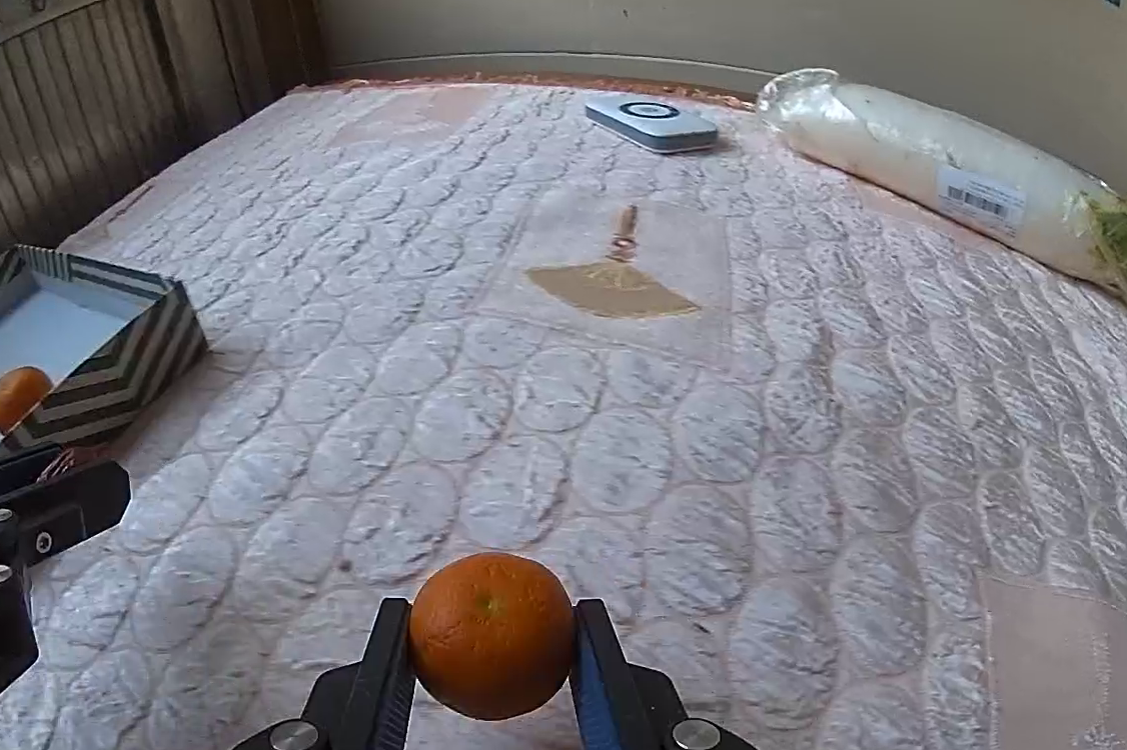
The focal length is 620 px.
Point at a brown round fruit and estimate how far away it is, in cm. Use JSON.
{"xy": [22, 387], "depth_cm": 20.8}
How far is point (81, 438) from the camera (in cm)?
20.2
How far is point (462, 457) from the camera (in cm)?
19.4
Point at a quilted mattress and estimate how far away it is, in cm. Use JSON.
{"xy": [873, 477], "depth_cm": 17.1}
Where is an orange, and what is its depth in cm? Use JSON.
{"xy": [488, 621], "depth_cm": 10.4}
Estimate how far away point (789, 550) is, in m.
0.159
